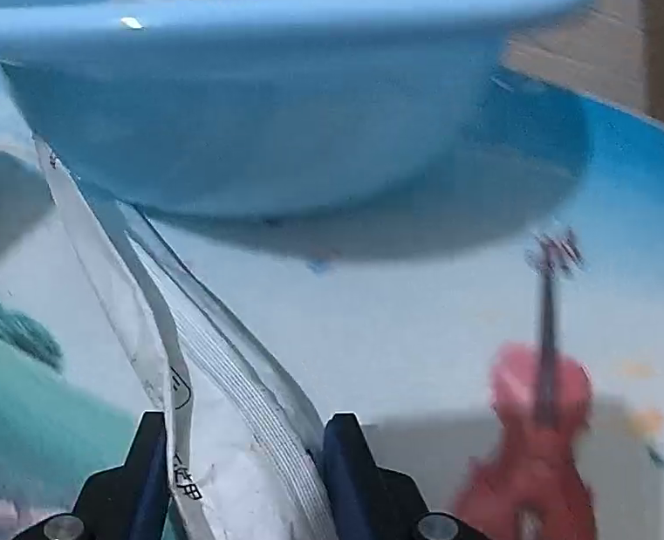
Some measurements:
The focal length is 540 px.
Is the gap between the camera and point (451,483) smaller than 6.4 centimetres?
no
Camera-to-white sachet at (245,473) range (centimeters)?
The camera is 11.5 centimetres from the white sachet at (245,473).
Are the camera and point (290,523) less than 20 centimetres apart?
yes
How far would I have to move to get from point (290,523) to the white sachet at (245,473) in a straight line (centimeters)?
Approximately 1.7 centimetres.
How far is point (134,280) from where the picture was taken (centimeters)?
Point (134,280) sits about 15.1 centimetres away.
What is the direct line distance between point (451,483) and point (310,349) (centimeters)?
Best guess: 6.1 centimetres.
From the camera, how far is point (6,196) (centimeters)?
The depth is 20.2 centimetres.
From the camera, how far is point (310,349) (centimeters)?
16.9 centimetres.
